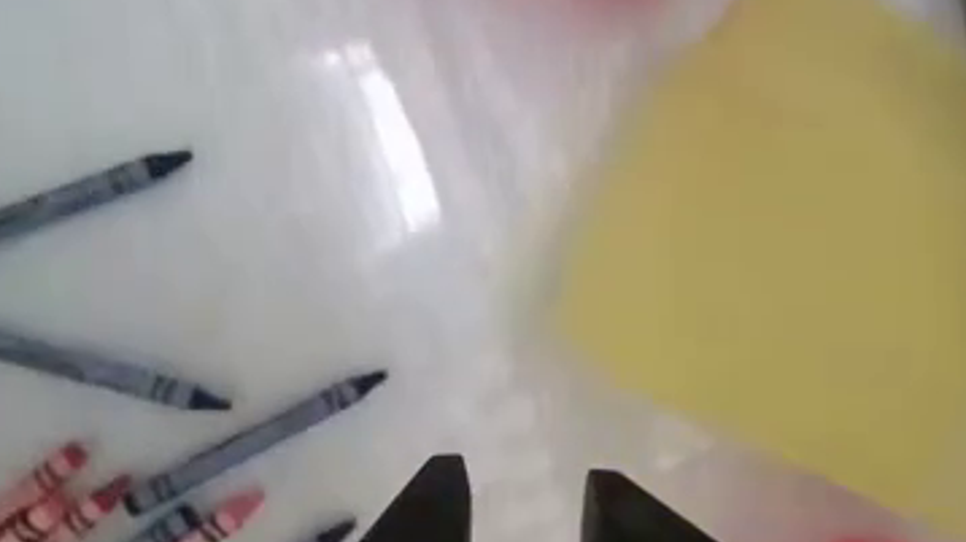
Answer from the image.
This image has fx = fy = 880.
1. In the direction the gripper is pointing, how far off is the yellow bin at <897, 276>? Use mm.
204 millimetres forward.
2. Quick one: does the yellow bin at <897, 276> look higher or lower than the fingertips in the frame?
In the frame, the yellow bin at <897, 276> appears higher than the fingertips.
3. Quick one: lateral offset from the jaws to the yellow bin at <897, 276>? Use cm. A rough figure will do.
Best guess: 15 centimetres right.
